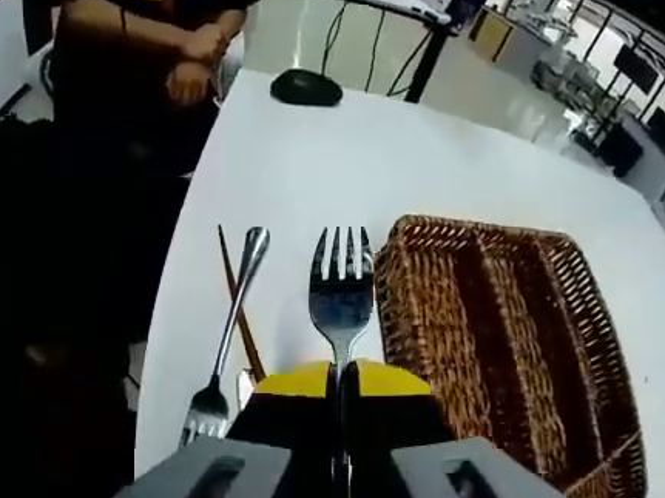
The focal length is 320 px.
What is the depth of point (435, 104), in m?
2.331
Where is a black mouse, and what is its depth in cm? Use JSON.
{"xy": [297, 87], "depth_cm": 41.3}
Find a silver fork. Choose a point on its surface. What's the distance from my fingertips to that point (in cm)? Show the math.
Where the fingertips would meet: pixel (364, 348), depth ≈ 12.8 cm
Silver fork: pixel (341, 296), depth ≈ 12.6 cm
Forward = object depth − fingertip depth = 12.6 − 12.8 = -0.2 cm
Right of the fingertips ≈ -1.0 cm
Down from the fingertips ≈ -2.3 cm
Distance = √(forward² + right² + down²) = √((-0.2)² + (-1.0)² + (-2.3)²) = 2.5 cm
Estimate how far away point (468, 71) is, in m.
3.210
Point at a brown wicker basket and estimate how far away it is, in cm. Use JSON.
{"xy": [492, 310], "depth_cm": 23.6}
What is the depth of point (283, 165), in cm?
33.8
